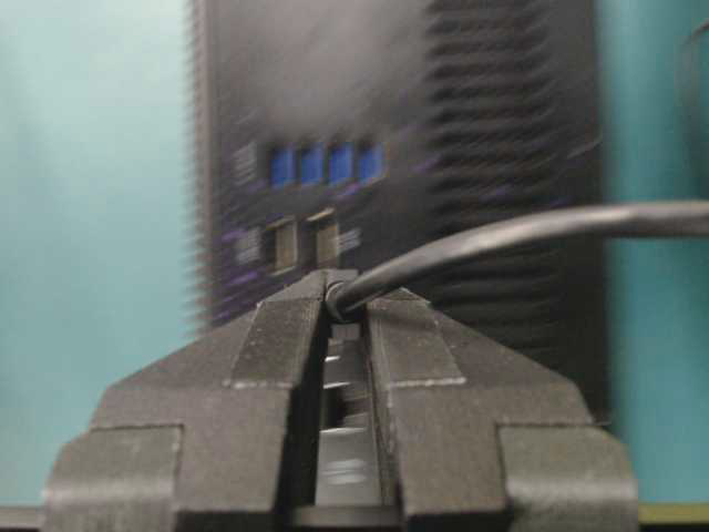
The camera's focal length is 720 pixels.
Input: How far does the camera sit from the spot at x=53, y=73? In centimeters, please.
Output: 42.7 cm
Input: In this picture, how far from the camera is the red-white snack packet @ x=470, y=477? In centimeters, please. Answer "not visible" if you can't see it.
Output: not visible
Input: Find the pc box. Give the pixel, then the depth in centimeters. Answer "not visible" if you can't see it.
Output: x=399, y=144, 20.4 cm
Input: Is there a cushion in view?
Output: no
